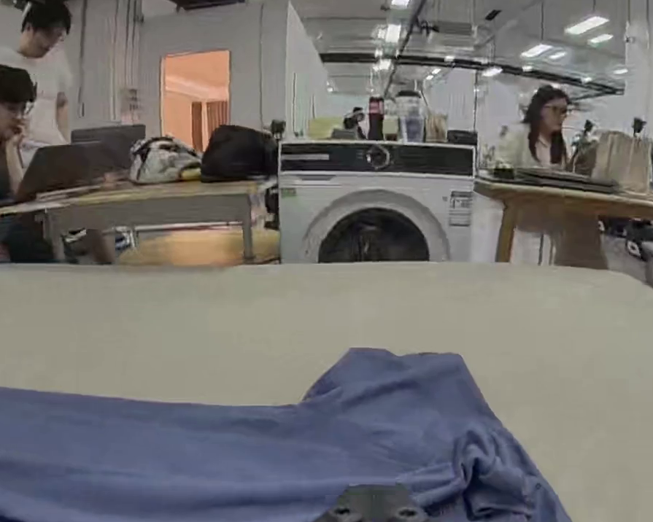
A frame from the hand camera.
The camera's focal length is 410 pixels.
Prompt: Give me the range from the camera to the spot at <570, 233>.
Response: 1.76 meters.

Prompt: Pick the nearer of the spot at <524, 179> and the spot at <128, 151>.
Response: The spot at <524, 179>.

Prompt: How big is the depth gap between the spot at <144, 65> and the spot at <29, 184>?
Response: 4.51 meters.

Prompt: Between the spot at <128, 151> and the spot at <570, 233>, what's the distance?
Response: 1.96 meters.

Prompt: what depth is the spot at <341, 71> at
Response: 7.59 meters.

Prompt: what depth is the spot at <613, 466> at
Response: 0.27 meters.

